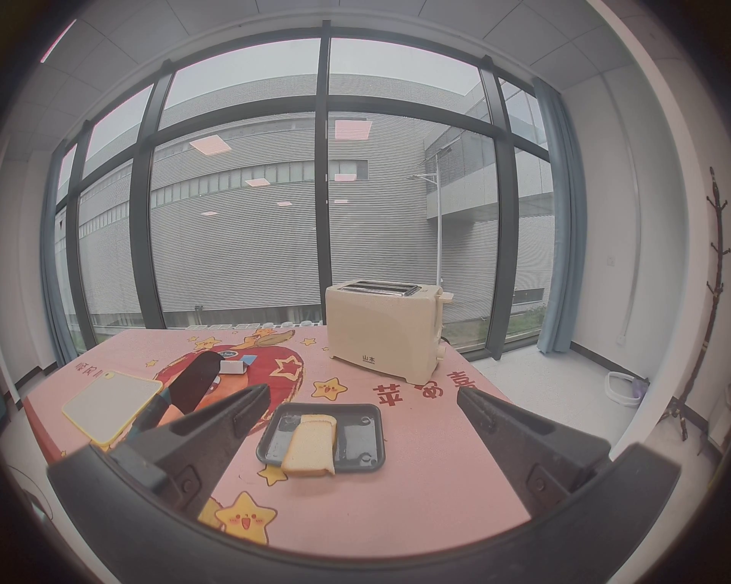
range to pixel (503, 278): 58.5 inches
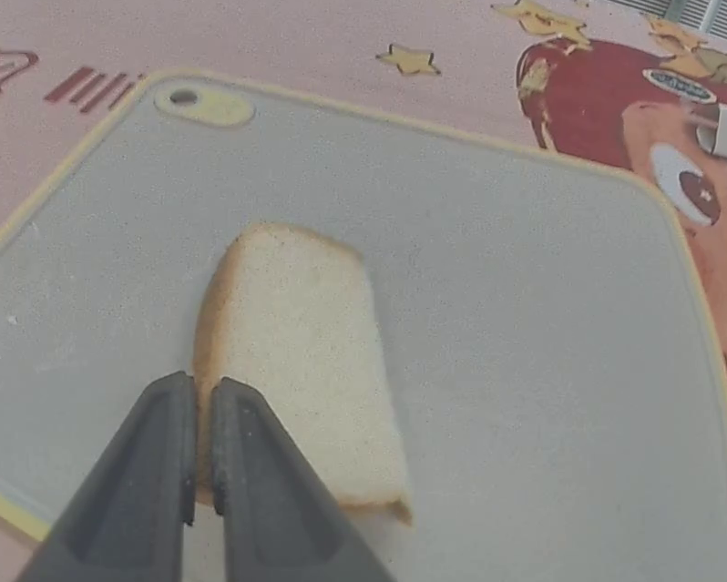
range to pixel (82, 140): 6.8 inches
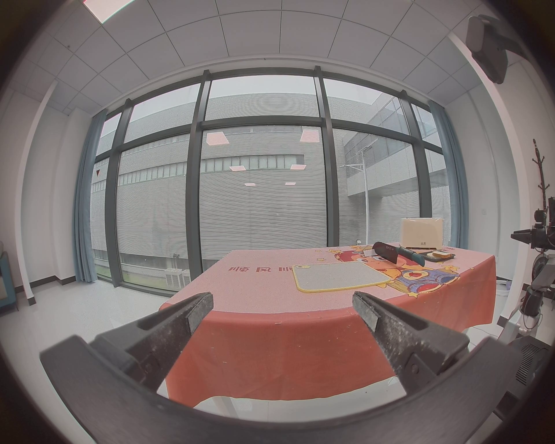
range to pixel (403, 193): 63.6 inches
